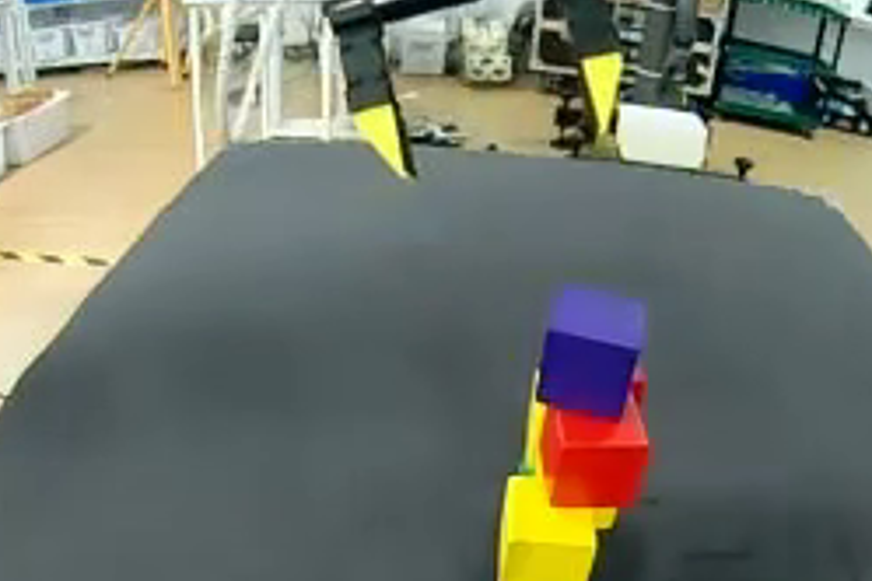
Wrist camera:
Prompt: Say the depth of the red cube at x=590, y=460. No need to be exact. Reply in plain English.
Response: The picture puts the red cube at x=590, y=460 at a depth of 24 cm.

Prompt: how wide is the red cube at x=590, y=460, more than 1 cm?
Response: Yes.

Prompt: With the gripper opened to 1.6 cm, will the purple cube at x=600, y=330 fit between the fingers?
Response: No.

Prompt: what is distance of the purple cube at x=600, y=330 to the camera
No need to be exact. Reply in plain English.
Response: The z-distance from the camera to the purple cube at x=600, y=330 is 23 cm.

